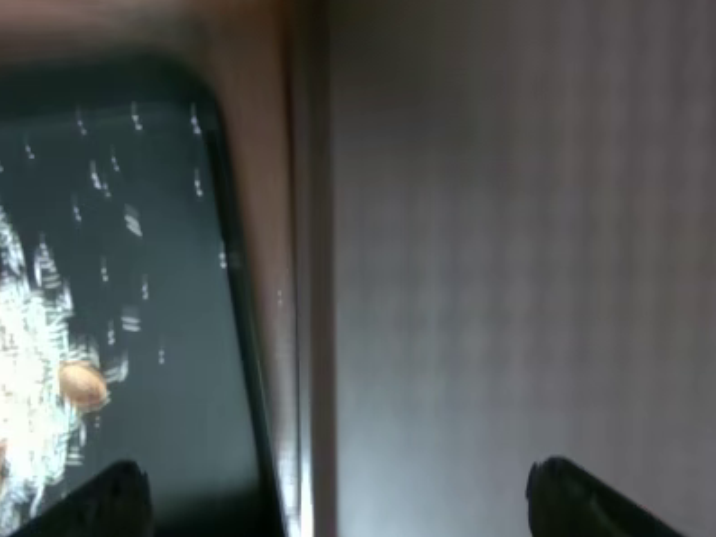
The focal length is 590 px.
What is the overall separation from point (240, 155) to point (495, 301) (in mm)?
113

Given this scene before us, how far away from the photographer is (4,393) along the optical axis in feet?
0.674

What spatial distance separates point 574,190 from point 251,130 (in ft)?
0.414

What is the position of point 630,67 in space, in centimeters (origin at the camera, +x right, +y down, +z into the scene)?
(10.5, -7.7, 23.1)

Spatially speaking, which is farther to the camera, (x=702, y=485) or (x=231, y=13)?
(x=702, y=485)

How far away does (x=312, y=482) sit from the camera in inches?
9.03

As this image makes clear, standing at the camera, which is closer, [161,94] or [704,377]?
[161,94]

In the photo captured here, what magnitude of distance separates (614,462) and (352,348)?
0.402 feet

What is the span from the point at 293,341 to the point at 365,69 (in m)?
0.105

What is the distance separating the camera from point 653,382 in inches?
9.69

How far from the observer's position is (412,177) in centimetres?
22.3

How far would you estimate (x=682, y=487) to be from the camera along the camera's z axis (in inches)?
9.96

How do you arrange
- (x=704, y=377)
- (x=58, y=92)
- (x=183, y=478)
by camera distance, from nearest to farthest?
1. (x=58, y=92)
2. (x=183, y=478)
3. (x=704, y=377)

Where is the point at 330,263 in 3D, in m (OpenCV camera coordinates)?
(-0.010, -0.002, 0.221)

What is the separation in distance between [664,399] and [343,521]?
0.143m

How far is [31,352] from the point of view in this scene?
0.678 ft

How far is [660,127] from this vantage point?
235 millimetres

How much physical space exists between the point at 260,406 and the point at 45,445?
0.265 ft

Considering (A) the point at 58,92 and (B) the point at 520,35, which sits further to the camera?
(B) the point at 520,35

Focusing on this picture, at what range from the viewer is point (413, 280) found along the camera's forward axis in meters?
0.227

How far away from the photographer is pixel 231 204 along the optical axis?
214mm

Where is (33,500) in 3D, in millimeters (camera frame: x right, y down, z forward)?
(-123, 88, 214)

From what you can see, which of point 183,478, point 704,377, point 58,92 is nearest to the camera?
point 58,92
